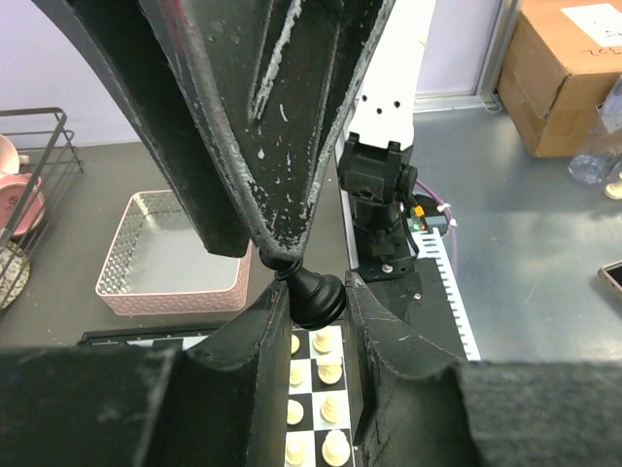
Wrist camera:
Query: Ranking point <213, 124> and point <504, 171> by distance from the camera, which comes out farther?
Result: Point <504, 171>.
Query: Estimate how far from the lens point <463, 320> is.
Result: 44.4 cm.
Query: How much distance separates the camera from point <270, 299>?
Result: 11.4 cm.
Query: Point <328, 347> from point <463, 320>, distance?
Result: 16.3 cm.
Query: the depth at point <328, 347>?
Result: 41.2 cm.
